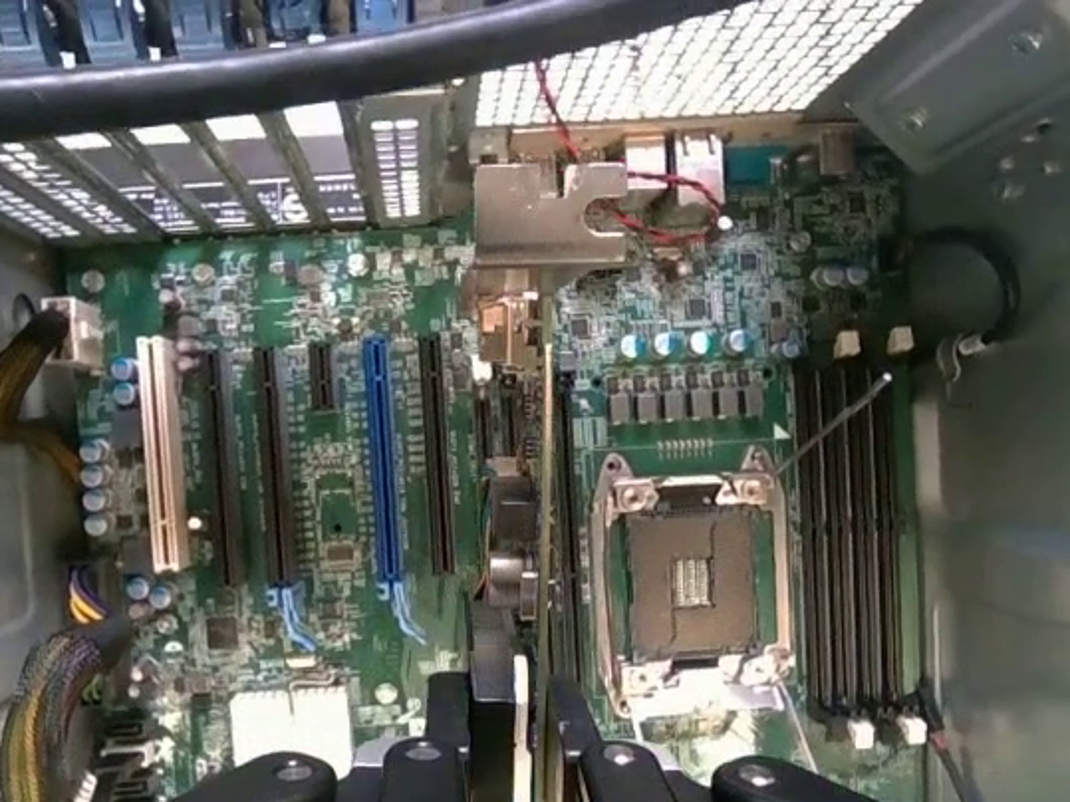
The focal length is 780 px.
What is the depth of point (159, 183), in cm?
23.7
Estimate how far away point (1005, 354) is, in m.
0.256
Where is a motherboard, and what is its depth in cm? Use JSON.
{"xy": [310, 457], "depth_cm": 29.8}
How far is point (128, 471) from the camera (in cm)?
29.6
